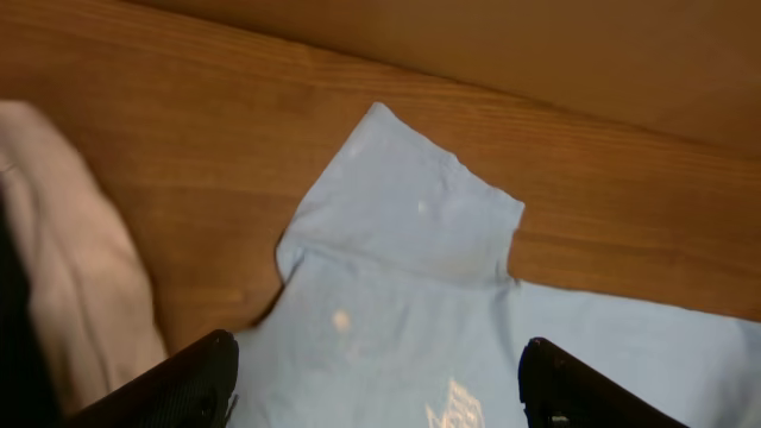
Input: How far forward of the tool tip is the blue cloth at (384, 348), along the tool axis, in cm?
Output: 19.1
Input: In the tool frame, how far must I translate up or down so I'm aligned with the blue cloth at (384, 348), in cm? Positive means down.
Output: 19.2
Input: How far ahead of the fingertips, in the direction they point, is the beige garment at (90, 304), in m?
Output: 0.131
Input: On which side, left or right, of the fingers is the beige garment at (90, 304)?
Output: left
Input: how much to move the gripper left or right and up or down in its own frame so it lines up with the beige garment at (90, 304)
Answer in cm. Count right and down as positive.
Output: -19.3, 9.4
